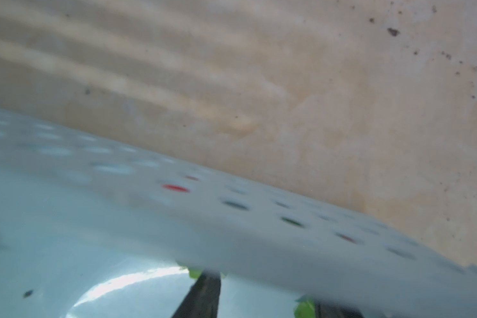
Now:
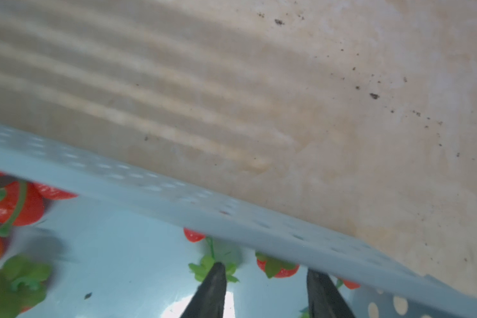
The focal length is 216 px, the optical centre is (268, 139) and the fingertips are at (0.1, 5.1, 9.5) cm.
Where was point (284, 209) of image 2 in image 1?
[275, 181]
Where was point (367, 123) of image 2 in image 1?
[383, 68]
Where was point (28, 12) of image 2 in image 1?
out of view
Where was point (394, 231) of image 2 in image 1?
[411, 205]
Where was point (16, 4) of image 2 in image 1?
out of view
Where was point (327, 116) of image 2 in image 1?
[330, 60]
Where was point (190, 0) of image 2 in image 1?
out of view
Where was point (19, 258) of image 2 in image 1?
out of view
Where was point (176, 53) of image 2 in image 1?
out of view
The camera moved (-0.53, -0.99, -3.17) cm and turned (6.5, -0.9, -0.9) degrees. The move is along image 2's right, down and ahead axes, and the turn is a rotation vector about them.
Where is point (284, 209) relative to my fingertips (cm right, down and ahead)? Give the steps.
Match in image 1: (275, 181)
Lens distortion: small
Without the rotation = (275, 181) rotated by (-6.5, 0.9, 0.9) degrees = (278, 207)
Disparity in x = 278 − 284 = -6 px, too small to triangulate
Estimated depth ≈ 13.6 cm
Right of the camera ≈ 1.0 cm
Down from the camera ≈ 4.1 cm
Offset = (right, down, depth) − fingertips = (1.0, 4.1, 13.6) − (0.1, 5.1, 9.5) = (0.9, -1.0, 4.1) cm
Between the fingers? no
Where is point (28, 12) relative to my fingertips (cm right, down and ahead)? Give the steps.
Match in image 1: out of view, so can't triangulate
Estimated depth ≈ 13.3 cm
Right of the camera ≈ -14.8 cm
Down from the camera ≈ -7.4 cm
Offset = (right, down, depth) − fingertips = (-14.8, -7.4, 13.3) − (0.1, 5.1, 9.5) = (-14.9, -12.5, 3.8) cm
Between the fingers? no
